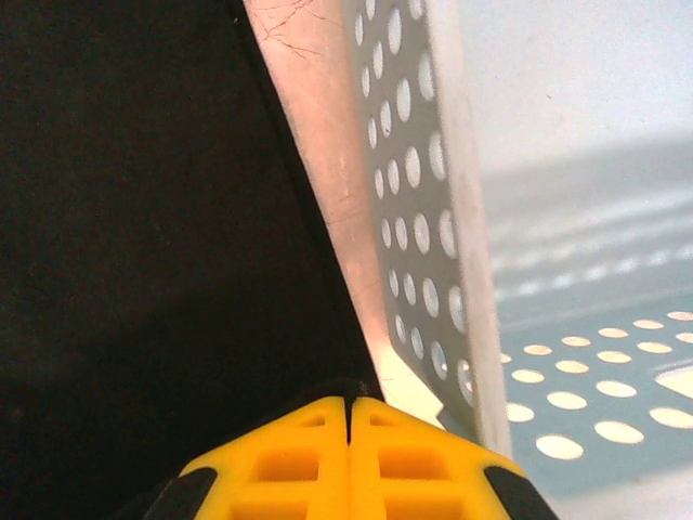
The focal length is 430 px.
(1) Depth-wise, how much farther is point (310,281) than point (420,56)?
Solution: Around 6.6 cm
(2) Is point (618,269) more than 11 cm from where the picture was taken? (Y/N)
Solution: Y
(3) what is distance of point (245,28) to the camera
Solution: Around 13.7 cm
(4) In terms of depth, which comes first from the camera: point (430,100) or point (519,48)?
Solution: Point (430,100)
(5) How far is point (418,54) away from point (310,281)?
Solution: Around 8.4 cm
